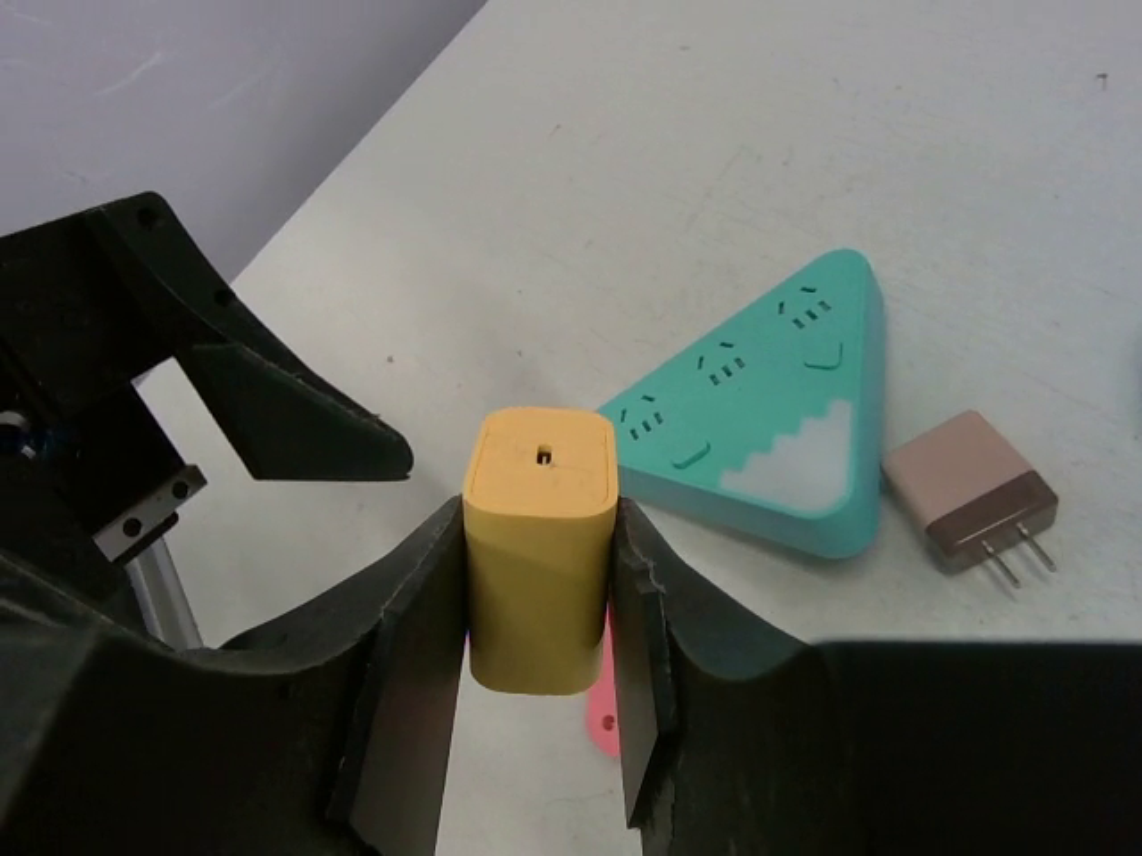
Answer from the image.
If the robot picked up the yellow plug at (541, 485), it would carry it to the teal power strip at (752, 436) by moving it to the right in the frame.
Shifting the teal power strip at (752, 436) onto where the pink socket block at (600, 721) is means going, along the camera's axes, 5.9 centimeters left, 11.4 centimeters down and 0.6 centimeters forward.
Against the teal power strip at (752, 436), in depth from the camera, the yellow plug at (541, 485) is closer.
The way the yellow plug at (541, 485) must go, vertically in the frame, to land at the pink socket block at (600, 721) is down.
